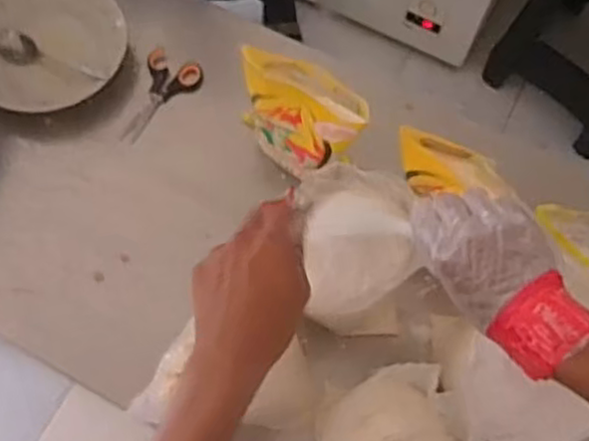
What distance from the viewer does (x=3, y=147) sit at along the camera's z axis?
847 mm

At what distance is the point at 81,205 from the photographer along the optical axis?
82.7 cm

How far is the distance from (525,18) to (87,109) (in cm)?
115.5

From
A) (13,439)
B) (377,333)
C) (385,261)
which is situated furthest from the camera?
(13,439)

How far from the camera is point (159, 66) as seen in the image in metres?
0.894

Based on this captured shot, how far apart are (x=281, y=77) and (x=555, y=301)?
36.9 centimetres

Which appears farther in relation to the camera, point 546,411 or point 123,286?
point 123,286

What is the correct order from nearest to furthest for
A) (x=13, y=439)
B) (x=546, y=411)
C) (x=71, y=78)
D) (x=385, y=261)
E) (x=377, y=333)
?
(x=546, y=411)
(x=385, y=261)
(x=377, y=333)
(x=71, y=78)
(x=13, y=439)

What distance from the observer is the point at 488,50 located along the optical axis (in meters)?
1.784

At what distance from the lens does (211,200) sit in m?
0.850

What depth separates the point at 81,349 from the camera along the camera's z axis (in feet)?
2.501

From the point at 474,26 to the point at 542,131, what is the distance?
32.9 centimetres

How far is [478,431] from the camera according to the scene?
603 millimetres

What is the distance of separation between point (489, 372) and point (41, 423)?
1.136 m

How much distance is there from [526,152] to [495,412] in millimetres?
1372

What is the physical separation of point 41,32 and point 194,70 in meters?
0.196

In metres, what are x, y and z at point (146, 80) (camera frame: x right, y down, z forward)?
(-0.184, -0.174, 0.887)

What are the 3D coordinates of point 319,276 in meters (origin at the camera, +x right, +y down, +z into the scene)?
(0.023, 0.052, 0.669)

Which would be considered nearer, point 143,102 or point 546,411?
point 546,411

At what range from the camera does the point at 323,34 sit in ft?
6.313

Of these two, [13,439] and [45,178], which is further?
[13,439]

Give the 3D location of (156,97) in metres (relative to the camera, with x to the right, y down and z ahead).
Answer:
(-0.170, -0.153, 0.885)

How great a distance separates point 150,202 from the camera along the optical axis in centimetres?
83.9
